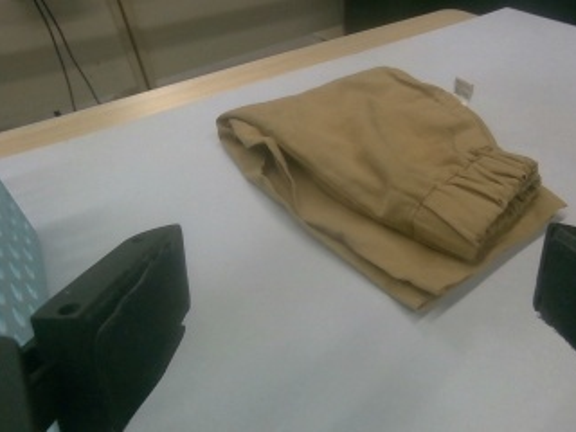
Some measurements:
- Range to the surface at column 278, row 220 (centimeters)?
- About 26.1 cm
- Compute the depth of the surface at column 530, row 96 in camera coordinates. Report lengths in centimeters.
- About 35.7 cm
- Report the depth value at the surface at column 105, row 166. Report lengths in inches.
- About 12.6 in
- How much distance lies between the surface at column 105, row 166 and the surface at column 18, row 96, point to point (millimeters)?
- About 1146 mm
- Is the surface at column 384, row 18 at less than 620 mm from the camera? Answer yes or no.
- No
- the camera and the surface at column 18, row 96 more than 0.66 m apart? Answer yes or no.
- Yes
